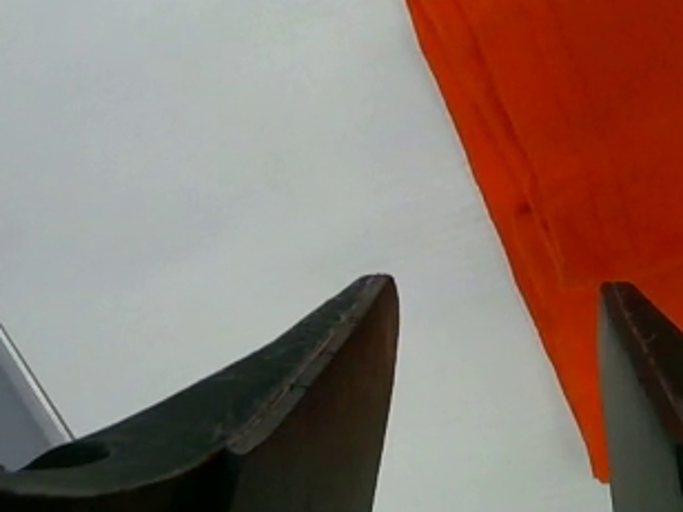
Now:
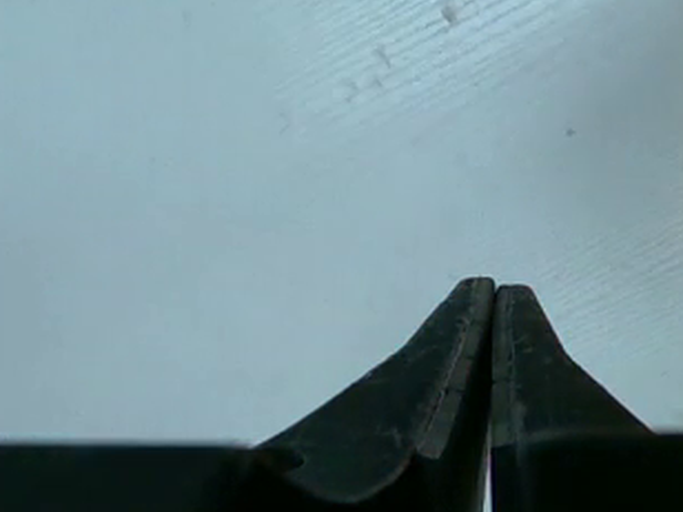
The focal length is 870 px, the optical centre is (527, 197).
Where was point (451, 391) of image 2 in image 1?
on the gripper
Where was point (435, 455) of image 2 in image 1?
on the gripper
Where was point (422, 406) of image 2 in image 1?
on the gripper
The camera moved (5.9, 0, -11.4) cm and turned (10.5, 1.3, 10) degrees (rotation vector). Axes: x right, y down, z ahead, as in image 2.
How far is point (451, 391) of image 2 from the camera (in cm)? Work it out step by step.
In image 1: it moves with the camera, so can't triangulate
Depth ≈ 9.7 cm
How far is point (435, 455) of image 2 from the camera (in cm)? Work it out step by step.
In image 1: it moves with the camera, so can't triangulate
Depth ≈ 7.6 cm
